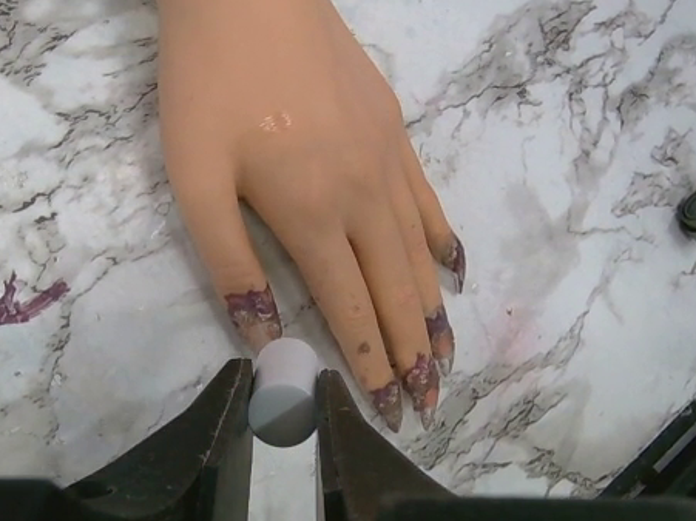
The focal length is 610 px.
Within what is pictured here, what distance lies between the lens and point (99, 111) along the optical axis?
19.6cm

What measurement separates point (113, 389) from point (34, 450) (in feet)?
0.099

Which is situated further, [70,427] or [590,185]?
[590,185]

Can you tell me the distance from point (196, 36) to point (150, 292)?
0.268ft

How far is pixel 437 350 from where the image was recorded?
9.48 inches

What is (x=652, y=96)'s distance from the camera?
0.326m

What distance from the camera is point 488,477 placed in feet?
0.859

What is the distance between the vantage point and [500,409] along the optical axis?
0.267 metres

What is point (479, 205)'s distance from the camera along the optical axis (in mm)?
268

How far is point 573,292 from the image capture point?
11.50 inches

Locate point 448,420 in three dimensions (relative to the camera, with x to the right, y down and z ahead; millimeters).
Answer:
(42, 67, 253)

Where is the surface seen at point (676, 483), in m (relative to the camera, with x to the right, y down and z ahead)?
(0.173, 0.118, 0.319)

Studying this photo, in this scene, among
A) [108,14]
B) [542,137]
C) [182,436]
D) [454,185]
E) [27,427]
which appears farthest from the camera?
[542,137]

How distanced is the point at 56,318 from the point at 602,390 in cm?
24.8

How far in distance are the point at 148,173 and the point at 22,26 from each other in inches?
2.27

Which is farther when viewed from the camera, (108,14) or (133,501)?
(108,14)

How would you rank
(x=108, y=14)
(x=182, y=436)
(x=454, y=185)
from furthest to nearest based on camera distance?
(x=454, y=185)
(x=108, y=14)
(x=182, y=436)

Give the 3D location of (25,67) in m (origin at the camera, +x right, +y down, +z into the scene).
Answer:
(-0.101, -0.061, 0.186)

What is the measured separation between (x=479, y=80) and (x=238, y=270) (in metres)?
0.145

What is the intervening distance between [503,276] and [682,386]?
0.446 feet

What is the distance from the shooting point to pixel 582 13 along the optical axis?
1.001 feet

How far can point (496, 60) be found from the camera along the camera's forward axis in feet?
0.911

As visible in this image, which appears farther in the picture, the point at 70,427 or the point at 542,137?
the point at 542,137
